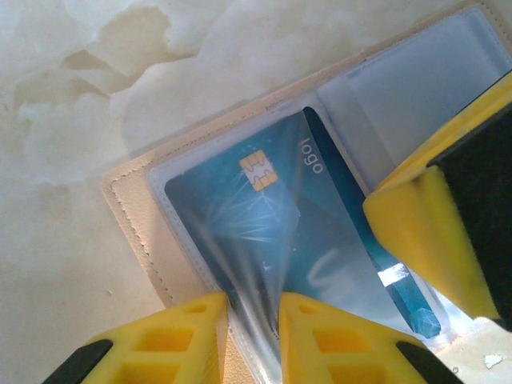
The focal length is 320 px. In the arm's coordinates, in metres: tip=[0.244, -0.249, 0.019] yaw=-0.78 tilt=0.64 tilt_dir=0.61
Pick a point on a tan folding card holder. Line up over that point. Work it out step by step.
Tan folding card holder: at (365, 111)
Spot straight below the gripper: (252, 307)
Offset right in the picture ≈ 0.041 m
Offset up in the picture ≈ 0.066 m
Picture right, in the arm's axes = (cos(yaw), sin(yaw)) = (cos(-0.78), sin(-0.78)) = (0.711, -0.703)
Picture up, in the arm's axes = (-sin(yaw), cos(yaw)) = (0.703, 0.711)
Move = offset right × picture right + offset up × picture up = 0.041 × (0.711, -0.703) + 0.066 × (0.703, 0.711) = (0.076, 0.018) m
New position = tip + move = (0.244, -0.249) + (0.076, 0.018) = (0.320, -0.231) m
Distance to move = √(0.076² + 0.018²) = 0.078 m
Lined up before moving (within 0.02 m)? 0.078 ≥ 0.02, so no
